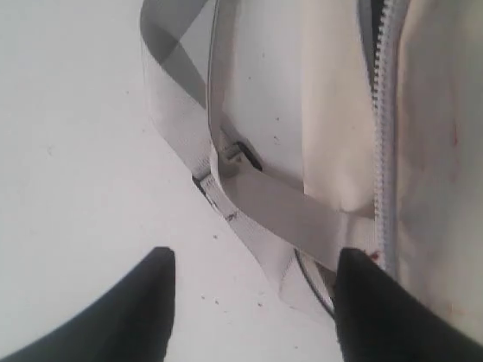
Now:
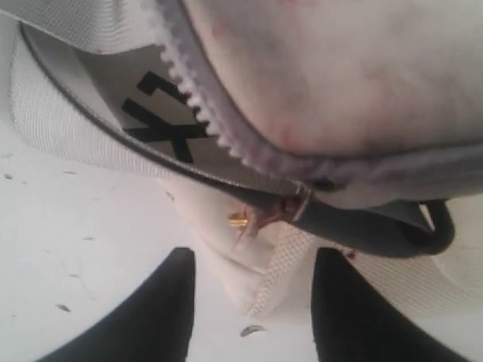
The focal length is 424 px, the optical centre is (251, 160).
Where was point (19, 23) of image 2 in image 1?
[294, 249]
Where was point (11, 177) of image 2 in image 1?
[261, 305]
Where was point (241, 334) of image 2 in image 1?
out of view
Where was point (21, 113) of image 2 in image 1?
[285, 289]
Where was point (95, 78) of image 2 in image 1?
[322, 272]
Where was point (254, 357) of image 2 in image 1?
out of view
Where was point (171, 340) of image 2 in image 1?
on the gripper
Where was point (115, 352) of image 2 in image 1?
on the gripper
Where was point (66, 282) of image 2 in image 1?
out of view
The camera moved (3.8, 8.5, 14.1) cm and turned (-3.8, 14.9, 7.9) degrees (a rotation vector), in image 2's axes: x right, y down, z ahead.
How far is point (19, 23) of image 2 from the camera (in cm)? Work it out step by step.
Match in image 1: (294, 249)
Lens distortion: small
Without the rotation = (294, 249) rotated by (3.8, -14.9, -7.9) degrees = (193, 221)
Disparity in y = 221 - 23 = 198 px
Pixels from centre = 221 - 160 = 61 px
Depth = (focal length · move down - pixels from centre · move ahead) / disparity = (424 · 8.5 - 61 · 14.1) / 198 = (3604 - 860.1) / 198 = 2743.9 / 198 = 13.9 cm
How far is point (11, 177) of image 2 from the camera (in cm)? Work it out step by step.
Match in image 1: (261, 305)
Lens distortion: small
Without the rotation = (261, 305) rotated by (3.8, -14.9, -7.9) degrees = (168, 282)
Disparity in x = 168 - 11 = 157 px
Pixels from centre = 168 - 251 = -83 px
Depth = (focal length · move right - pixels from centre · move ahead) / disparity = (424 · 3.8 - (-83) · 14.1) / 157 = (1611.2 - (-1170.3)) / 157 = 2781.5 / 157 = 17.7 cm
